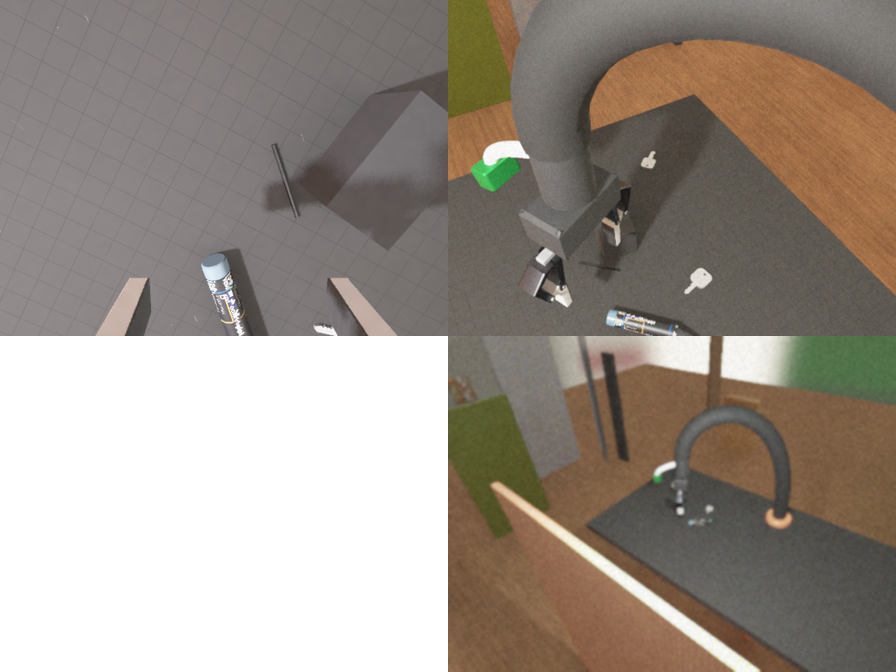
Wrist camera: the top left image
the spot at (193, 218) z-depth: 20.9 cm
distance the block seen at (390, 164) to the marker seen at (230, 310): 14.0 cm
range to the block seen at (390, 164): 15.7 cm
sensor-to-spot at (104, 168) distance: 19.9 cm
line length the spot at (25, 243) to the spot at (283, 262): 19.2 cm
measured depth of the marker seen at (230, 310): 20.5 cm
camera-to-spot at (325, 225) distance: 21.5 cm
